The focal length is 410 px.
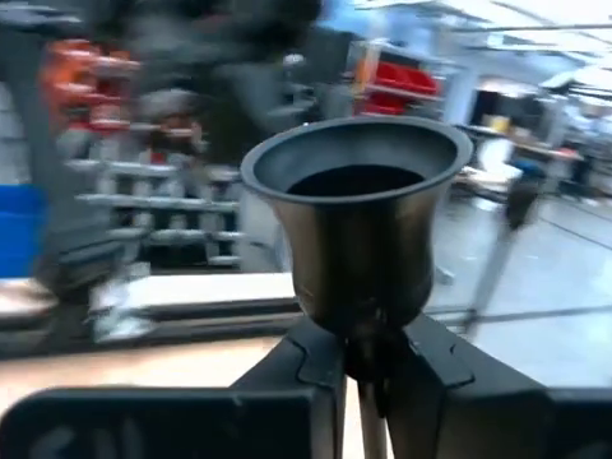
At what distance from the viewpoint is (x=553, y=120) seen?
511.7 cm

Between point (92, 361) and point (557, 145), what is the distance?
6.018 meters

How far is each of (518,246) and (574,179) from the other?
229.4cm

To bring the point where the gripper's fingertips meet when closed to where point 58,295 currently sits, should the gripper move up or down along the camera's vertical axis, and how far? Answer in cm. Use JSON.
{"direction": "down", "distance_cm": 5.6}

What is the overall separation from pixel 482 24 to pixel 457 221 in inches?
100.53

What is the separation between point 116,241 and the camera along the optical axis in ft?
1.583

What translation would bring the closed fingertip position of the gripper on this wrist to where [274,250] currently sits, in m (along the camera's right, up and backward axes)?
(-0.231, -0.130, -2.804)

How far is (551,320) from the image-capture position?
2634 mm

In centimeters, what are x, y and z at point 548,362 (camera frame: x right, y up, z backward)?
(131.9, -72.3, -217.4)

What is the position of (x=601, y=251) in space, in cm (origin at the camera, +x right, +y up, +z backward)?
(308.1, -23.3, -416.6)

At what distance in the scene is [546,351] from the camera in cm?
227.9

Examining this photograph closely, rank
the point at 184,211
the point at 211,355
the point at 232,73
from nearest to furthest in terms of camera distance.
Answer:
the point at 232,73
the point at 211,355
the point at 184,211

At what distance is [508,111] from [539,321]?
3446 millimetres

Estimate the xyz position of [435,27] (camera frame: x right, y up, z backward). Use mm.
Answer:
(1598, 2493, -5018)

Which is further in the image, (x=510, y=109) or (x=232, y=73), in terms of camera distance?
(x=510, y=109)

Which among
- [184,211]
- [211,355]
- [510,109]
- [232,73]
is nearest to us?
[232,73]

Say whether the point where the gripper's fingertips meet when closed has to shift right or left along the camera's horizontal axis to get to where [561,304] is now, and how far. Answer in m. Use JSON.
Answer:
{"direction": "right", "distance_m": 1.811}

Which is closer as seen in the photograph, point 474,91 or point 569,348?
point 569,348

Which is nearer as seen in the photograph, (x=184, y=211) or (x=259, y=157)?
(x=259, y=157)

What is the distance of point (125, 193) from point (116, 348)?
171.5 cm

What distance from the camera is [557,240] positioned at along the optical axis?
14.051 feet

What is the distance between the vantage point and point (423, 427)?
64mm

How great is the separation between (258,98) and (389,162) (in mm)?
149

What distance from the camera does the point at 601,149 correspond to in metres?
5.121

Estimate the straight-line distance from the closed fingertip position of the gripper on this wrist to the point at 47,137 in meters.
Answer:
0.484

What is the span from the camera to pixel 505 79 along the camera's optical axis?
512.5 centimetres

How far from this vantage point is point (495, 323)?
8.165ft
